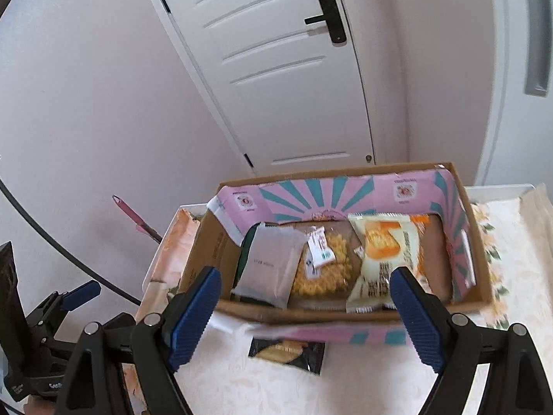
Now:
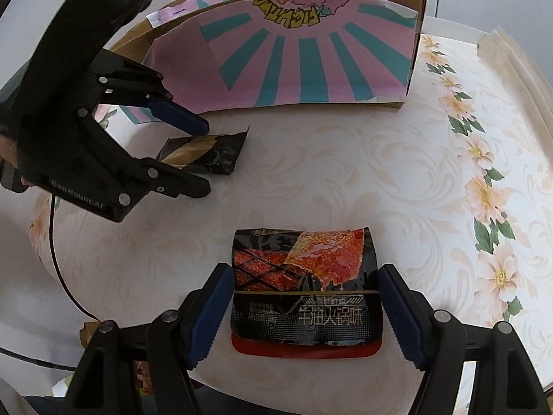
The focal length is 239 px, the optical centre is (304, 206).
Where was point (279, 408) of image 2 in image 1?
out of view
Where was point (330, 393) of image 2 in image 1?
out of view
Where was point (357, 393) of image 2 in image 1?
out of view
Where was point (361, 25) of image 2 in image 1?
hidden
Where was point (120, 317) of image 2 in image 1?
out of view
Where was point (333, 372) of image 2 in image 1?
out of view
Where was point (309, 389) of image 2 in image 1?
out of view
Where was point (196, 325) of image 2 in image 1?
on the gripper
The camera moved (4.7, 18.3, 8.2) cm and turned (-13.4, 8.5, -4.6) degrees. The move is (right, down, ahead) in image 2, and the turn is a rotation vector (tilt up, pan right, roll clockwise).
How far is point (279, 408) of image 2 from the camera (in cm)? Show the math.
Same point in image 1: out of view, so can't triangulate
Depth by eye ≈ 9.2 cm
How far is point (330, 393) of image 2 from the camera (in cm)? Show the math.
Same point in image 1: out of view, so can't triangulate
Depth by eye ≈ 9.3 cm
